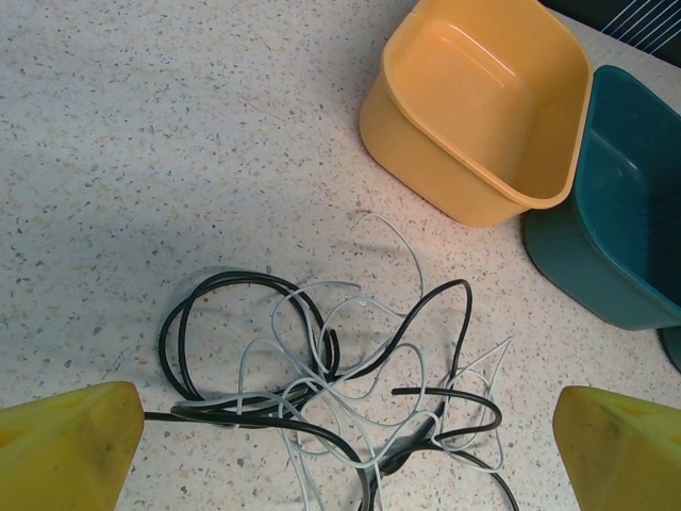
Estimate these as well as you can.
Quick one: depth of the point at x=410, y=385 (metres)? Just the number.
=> 0.259
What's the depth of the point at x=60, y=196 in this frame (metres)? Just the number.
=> 0.219
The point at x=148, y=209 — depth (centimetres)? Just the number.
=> 23.5
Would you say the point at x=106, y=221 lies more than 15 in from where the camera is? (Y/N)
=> N.
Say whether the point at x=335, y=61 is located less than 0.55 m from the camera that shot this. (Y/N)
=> Y.
